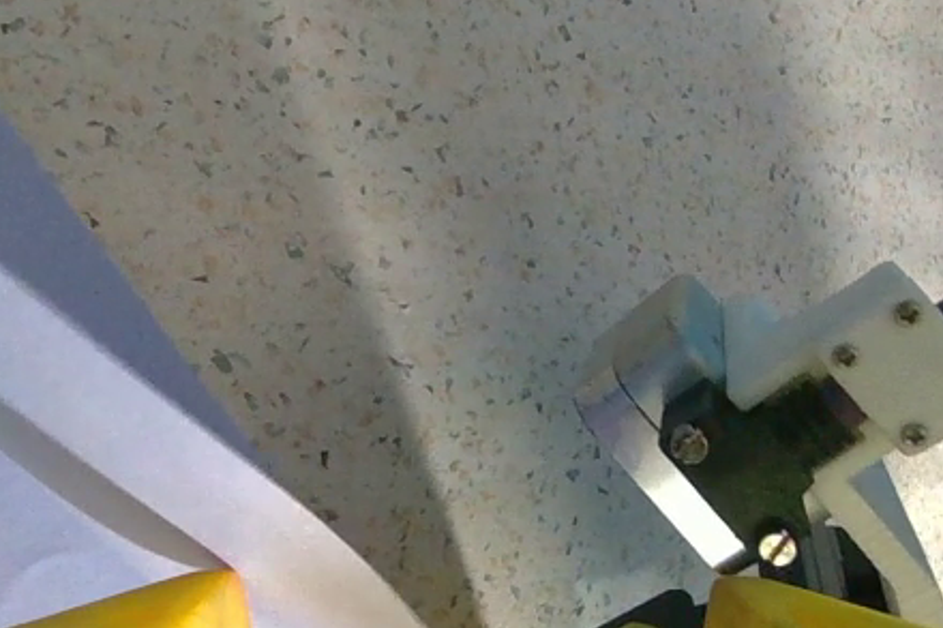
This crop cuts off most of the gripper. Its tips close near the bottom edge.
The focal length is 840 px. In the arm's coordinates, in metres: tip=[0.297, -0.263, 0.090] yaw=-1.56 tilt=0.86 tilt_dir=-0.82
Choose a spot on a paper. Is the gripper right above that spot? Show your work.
Paper: pixel (101, 423)
Going straight down, the gripper lands at: (218, 528)
Offset right in the picture ≈ -0.020 m
Offset up in the picture ≈ 0.019 m
Picture right, in the arm's axes = (cos(yaw), sin(yaw)) = (cos(-1.56), sin(-1.56)) = (0.011, -1.000)
Picture up, in the arm's axes = (-sin(yaw), cos(yaw)) = (1.000, 0.011)
Move = offset right × picture right + offset up × picture up = -0.020 × (0.011, -1.000) + 0.019 × (1.000, 0.011) = (0.019, 0.020) m
Target = tip + move = (0.297, -0.263) + (0.019, 0.020) = (0.316, -0.243) m
Distance to move = √(0.019² + 0.020²) = 0.028 m
Lined up (within 0.02 m)? 0.028 ≥ 0.02, so no
